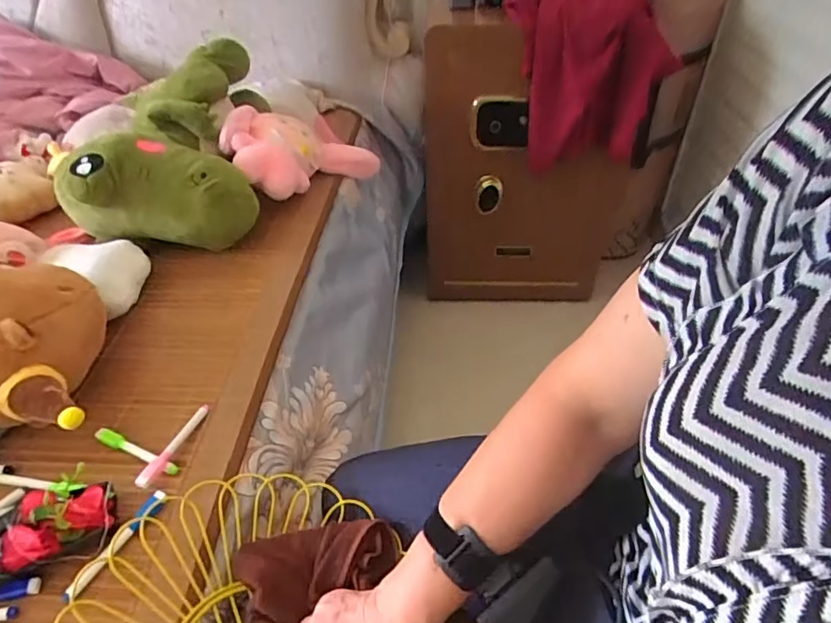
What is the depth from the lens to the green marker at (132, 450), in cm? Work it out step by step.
Edge pixels: (96, 431), (178, 472)
Real span across the line of sight: about 10.0 cm
Span in the image = sqrt((178 - 96)^2 + (472 - 431)^2) = 92 px
Focal length: about 540 px
Distance from the camera = focal length * real span / span in the image = 540 * 10.0 / 92 = 58.7 cm
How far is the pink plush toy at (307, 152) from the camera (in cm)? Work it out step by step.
Edge pixels: (218, 144), (380, 167)
Real span across the line of sight: about 31.1 cm
Span in the image = sqrt((380 - 218)^2 + (167 - 144)^2) = 164 px
Distance from the camera = focal length * real span / span in the image = 540 * 31.1 / 164 = 102.4 cm
